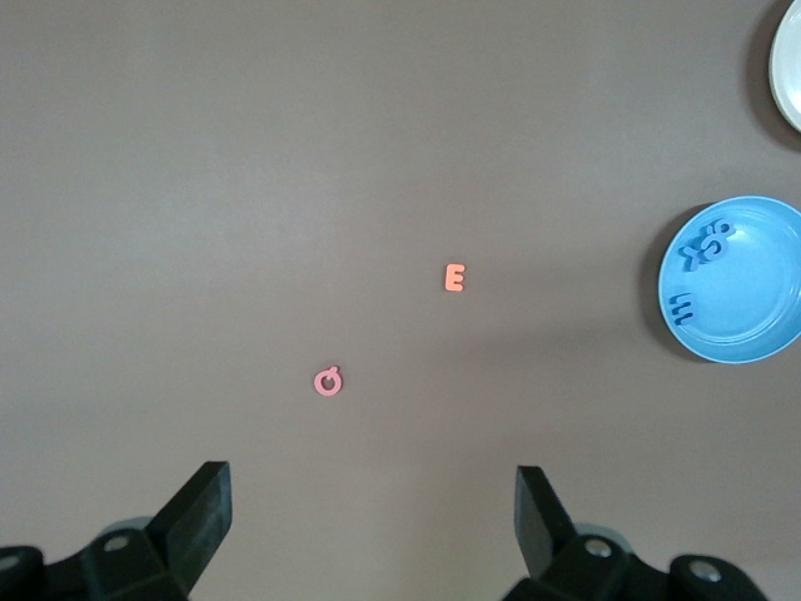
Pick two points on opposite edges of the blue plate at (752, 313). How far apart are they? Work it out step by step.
True span ≈ 19.5 cm
Edge pixels: (729, 199), (729, 363)
Span in pixels = 363 - 199 = 164 px
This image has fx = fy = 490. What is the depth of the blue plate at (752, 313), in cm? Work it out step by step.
Distance = focal length × true span / span in pixels = 490 × 19.5 / 164 = 58.3 cm
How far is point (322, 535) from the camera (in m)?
0.636
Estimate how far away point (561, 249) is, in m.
0.584
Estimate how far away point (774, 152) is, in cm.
56.8
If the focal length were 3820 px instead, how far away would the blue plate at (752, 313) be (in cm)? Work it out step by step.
Distance = focal length × true span / span in pixels = 3820 × 19.5 / 164 = 454.2 cm
